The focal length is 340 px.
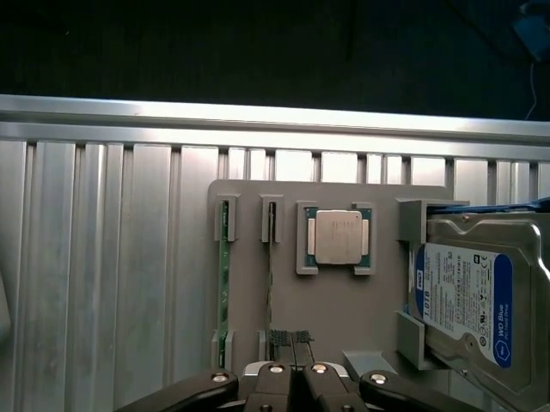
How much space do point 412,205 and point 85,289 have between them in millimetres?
273

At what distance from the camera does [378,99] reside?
114.5 cm

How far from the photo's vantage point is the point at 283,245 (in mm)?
278

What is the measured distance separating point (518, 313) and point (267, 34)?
1171mm

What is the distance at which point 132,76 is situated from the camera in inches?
43.44

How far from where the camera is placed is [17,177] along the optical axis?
0.28m

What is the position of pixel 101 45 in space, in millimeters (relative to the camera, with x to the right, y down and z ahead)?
(-568, -544, 1102)

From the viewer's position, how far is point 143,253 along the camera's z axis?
281 millimetres

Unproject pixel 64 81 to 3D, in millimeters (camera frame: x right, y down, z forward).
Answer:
(-683, -418, 1091)

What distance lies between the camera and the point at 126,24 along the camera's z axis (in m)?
1.11

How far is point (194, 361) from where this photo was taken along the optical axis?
0.28 metres

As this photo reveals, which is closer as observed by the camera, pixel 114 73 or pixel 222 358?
pixel 222 358

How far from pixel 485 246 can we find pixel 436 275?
0.182 ft

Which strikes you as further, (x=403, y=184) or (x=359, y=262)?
(x=403, y=184)

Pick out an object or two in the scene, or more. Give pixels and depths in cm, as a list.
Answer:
- square processor chip [340, 238]: 26.8 cm
- blue label [464, 301]: 20.4 cm
- grey holder [344, 317]: 28.0 cm

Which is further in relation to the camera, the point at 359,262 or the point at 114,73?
the point at 114,73

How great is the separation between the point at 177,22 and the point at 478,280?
1224 mm

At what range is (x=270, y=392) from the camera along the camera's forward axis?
0.296ft
